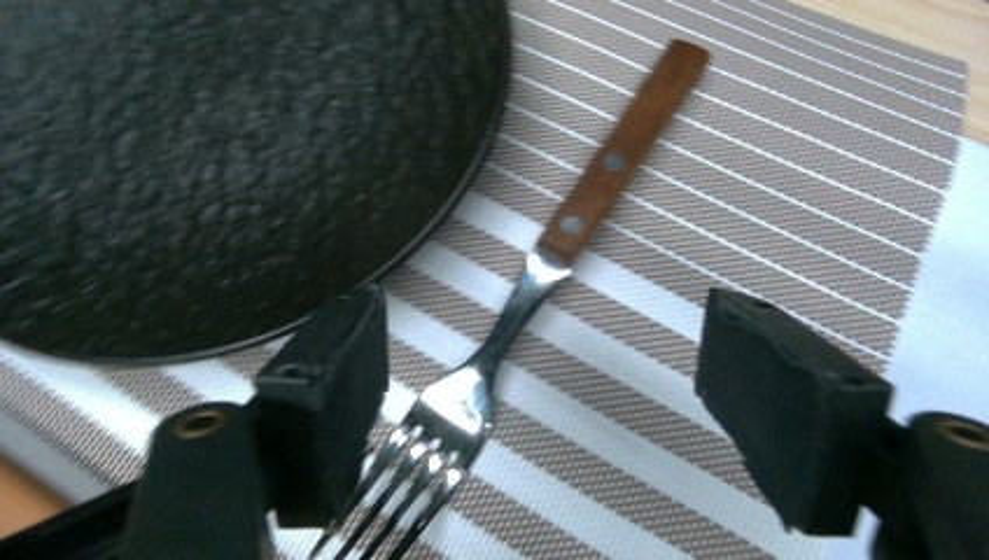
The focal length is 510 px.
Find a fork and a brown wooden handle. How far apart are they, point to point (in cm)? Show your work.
Fork: at (430, 449), depth ≈ 15.2 cm
Brown wooden handle: at (586, 208), depth ≈ 16.5 cm
Difference in the image plane ≈ 8.9 cm
Depth difference = 16.5 - 15.2 = 1.3 cm
Total distance = sqrt(difference in the image plane^2 + depth difference^2) = sqrt(8.9^2 + 1.3^2) = 9.0 cm
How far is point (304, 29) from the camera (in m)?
0.192
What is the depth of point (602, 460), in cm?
14.9
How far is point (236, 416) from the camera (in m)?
0.066
